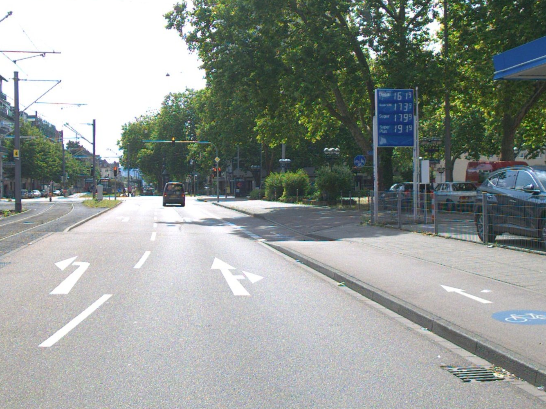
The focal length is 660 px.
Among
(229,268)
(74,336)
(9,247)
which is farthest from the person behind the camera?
(9,247)

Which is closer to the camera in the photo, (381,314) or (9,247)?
(381,314)

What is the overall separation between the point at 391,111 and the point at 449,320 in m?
15.7

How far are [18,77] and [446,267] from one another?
31389 millimetres

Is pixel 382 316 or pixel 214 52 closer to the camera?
pixel 382 316

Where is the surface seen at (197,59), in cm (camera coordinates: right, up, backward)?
(-430, 790, -3744)

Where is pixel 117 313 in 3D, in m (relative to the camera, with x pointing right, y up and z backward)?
(-1.86, -1.24, -7.86)

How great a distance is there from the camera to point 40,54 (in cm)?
2259

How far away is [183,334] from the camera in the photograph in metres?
6.83

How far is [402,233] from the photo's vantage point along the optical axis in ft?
57.1

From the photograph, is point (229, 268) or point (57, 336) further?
point (229, 268)

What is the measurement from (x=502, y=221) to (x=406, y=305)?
6407 mm

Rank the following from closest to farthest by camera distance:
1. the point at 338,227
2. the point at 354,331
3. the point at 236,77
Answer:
the point at 354,331, the point at 338,227, the point at 236,77

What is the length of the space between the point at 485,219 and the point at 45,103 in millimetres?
28767

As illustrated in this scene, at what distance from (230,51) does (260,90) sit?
10.3 ft

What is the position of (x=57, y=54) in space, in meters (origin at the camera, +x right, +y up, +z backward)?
(-7.48, 4.98, -22.55)

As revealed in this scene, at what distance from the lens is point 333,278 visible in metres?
11.3

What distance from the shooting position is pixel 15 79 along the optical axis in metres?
36.2

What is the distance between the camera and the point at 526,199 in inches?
505

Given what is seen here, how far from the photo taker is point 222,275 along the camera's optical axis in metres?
11.3

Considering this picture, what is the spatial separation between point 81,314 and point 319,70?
98.9ft

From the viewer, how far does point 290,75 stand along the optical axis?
121ft

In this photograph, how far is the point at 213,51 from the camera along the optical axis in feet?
133
